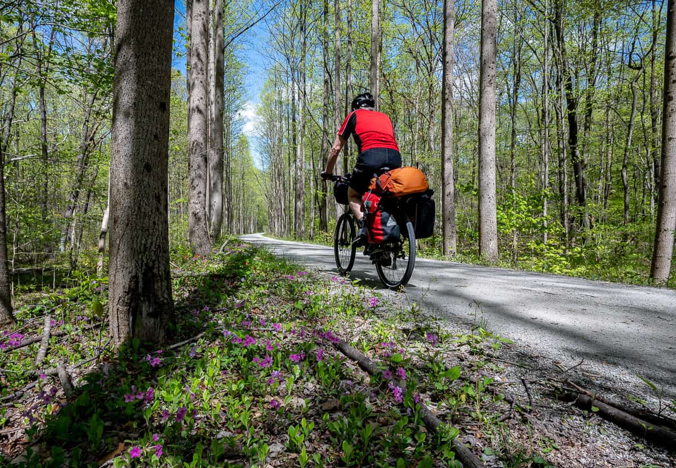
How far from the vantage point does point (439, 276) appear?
203 inches

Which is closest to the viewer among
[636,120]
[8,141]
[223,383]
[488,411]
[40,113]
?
[488,411]

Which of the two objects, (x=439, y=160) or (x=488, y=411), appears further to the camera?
(x=439, y=160)

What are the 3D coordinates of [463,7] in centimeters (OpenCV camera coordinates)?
(625, -1131, 1588)

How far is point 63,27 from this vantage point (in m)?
7.16

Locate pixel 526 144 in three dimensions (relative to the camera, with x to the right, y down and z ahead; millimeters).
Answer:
(12530, -5974, 21172)

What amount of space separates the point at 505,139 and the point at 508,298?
27526 mm

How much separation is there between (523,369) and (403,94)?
1827cm

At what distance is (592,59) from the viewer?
1473 centimetres

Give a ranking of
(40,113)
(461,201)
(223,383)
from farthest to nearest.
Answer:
(461,201), (40,113), (223,383)

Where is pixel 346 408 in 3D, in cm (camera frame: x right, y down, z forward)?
(5, 101, 183)

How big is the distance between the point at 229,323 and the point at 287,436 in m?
1.58

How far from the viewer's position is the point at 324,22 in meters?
18.0

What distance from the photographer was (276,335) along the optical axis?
281 cm

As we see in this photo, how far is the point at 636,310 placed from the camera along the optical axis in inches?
123

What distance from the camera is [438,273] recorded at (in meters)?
5.44

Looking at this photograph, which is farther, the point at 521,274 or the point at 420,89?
the point at 420,89

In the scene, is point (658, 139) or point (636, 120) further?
point (636, 120)

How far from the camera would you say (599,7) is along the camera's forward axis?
12562mm

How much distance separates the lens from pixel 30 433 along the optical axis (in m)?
1.67

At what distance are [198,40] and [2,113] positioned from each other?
53.9ft

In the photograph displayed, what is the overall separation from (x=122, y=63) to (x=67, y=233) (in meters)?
15.2

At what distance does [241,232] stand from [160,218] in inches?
2282
